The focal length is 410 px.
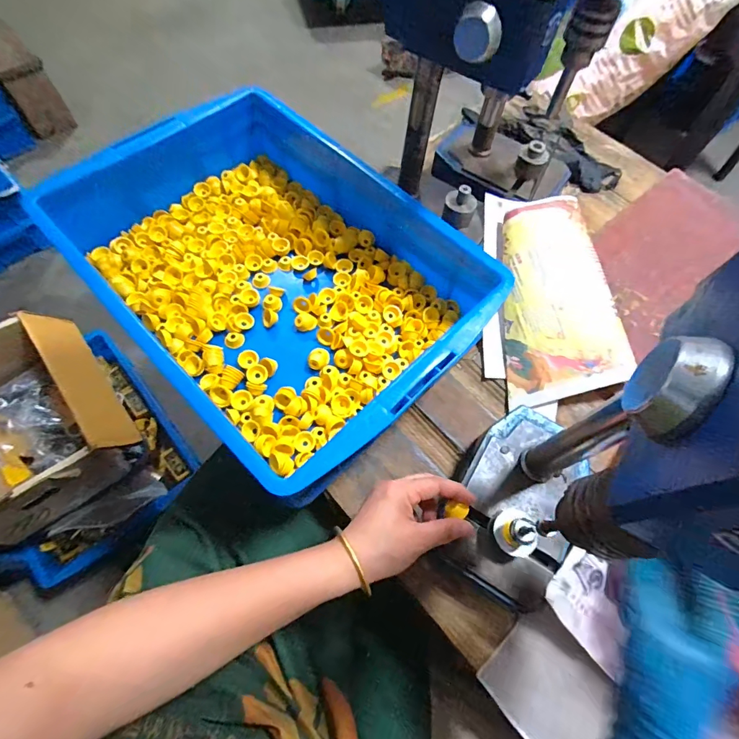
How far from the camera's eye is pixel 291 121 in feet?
1.925

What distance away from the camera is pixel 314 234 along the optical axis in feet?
1.943

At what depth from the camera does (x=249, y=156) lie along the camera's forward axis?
65.6 centimetres

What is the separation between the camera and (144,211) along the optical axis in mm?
592

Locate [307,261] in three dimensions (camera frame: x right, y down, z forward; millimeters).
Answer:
(-88, -154, 589)

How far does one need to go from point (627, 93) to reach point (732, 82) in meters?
0.274

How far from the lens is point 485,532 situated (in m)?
0.411

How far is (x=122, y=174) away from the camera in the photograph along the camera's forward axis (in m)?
0.541

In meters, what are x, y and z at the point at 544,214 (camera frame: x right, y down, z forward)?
(0.241, -0.213, 0.569)

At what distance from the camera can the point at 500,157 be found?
0.641 meters

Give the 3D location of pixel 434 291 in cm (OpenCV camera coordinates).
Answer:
(8.9, -10.7, 56.6)

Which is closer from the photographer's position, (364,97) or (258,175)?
(258,175)

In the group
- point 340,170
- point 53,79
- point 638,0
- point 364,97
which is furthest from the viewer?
point 364,97

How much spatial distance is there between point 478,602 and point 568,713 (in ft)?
0.381

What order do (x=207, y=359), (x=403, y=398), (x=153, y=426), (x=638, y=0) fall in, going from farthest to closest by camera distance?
(x=638, y=0) → (x=153, y=426) → (x=207, y=359) → (x=403, y=398)

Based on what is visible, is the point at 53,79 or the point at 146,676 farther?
the point at 53,79

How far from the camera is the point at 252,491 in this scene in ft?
1.637

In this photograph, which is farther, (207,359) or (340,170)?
(340,170)

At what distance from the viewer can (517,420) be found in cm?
47.1

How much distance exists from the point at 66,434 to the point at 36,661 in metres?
0.636

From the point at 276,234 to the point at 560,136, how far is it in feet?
1.694

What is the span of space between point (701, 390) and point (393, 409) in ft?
0.860

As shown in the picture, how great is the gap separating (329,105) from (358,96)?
0.483 feet
